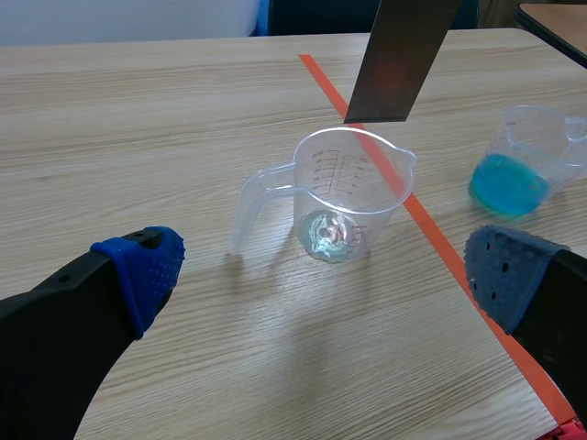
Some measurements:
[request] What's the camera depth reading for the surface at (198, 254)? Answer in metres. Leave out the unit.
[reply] 0.306
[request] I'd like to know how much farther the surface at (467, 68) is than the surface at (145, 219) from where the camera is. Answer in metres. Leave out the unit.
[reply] 0.276
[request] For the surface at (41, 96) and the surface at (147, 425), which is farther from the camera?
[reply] surface at (41, 96)
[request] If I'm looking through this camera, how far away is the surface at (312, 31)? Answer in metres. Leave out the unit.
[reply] 0.619
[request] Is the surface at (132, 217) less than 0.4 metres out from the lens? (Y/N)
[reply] Y
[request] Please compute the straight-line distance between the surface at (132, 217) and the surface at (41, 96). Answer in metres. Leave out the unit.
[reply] 0.214
